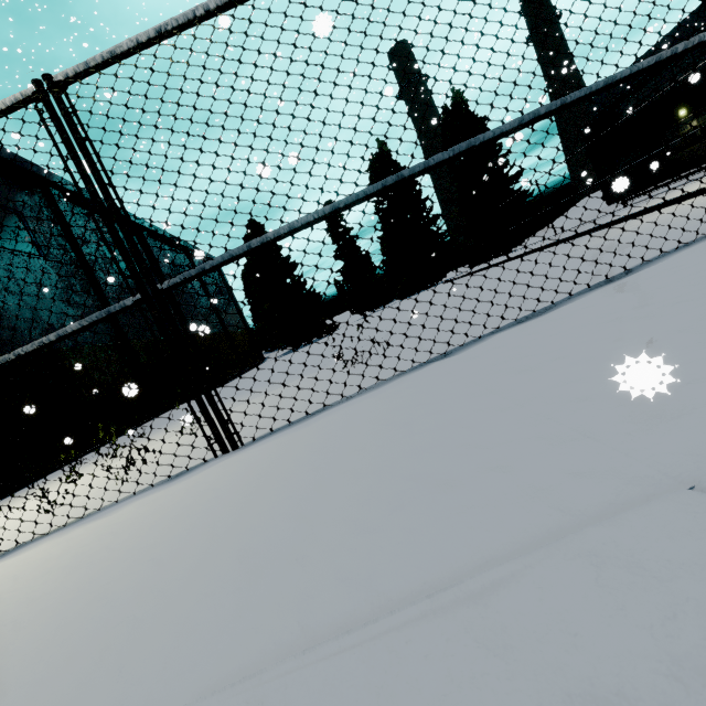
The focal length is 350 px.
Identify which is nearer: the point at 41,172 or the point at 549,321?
the point at 549,321

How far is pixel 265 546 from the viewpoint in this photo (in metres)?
1.19

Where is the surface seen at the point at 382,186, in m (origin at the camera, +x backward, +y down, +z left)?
(-2.62, -1.23, -0.22)

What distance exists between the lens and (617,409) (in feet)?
3.51

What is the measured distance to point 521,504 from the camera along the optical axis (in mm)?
858

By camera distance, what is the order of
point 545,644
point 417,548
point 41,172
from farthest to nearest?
point 41,172, point 417,548, point 545,644

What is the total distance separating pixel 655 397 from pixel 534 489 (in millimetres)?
516

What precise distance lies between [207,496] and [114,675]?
1.06 m

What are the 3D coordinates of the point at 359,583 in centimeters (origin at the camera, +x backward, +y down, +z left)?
(-85, 55, -1)

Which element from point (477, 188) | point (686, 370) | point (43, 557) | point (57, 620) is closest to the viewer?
point (686, 370)

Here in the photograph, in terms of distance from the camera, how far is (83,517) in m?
2.82

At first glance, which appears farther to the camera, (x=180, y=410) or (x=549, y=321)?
(x=180, y=410)

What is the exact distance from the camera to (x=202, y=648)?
0.88 meters

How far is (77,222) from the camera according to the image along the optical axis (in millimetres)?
23203

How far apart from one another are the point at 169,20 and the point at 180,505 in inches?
128

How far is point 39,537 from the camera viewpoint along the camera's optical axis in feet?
9.34

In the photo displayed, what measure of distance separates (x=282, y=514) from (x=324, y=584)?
0.51m

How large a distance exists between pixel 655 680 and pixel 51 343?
139 inches

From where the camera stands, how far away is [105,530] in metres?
2.22

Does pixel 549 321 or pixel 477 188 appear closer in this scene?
pixel 549 321

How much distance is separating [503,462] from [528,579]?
1.47 ft

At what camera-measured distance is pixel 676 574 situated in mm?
533

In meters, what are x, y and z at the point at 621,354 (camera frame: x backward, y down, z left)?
(-1.42, 0.01, -1.08)
